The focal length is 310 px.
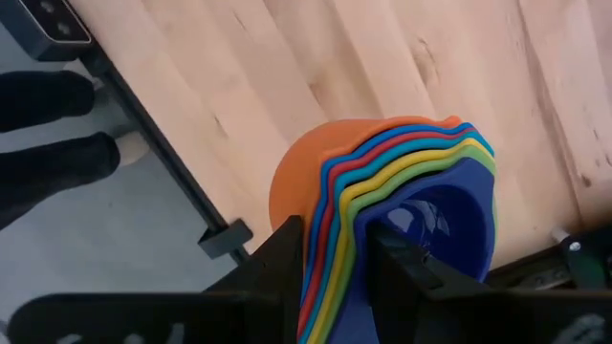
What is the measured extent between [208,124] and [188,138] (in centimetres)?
2.6

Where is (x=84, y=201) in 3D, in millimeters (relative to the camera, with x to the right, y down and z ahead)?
(-893, 114, 1261)

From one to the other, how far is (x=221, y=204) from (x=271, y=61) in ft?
0.512

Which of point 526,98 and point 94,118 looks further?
point 94,118

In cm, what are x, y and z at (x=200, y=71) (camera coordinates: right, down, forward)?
(-9.4, -9.3, 28.4)

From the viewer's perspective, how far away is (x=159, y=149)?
0.313 meters

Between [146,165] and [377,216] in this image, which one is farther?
[146,165]

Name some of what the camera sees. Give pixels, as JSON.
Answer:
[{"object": "stacked measuring cups", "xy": [402, 210]}]

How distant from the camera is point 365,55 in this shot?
0.895 feet

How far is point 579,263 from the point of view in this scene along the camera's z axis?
12.49 inches

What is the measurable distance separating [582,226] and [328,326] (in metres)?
0.369

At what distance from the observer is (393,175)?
3.81 inches

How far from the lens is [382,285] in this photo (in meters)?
0.080

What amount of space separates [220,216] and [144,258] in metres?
1.223

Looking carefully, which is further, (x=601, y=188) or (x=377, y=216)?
(x=601, y=188)

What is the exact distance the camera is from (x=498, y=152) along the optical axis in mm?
299

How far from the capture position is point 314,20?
0.265 metres

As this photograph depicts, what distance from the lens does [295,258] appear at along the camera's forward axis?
76mm
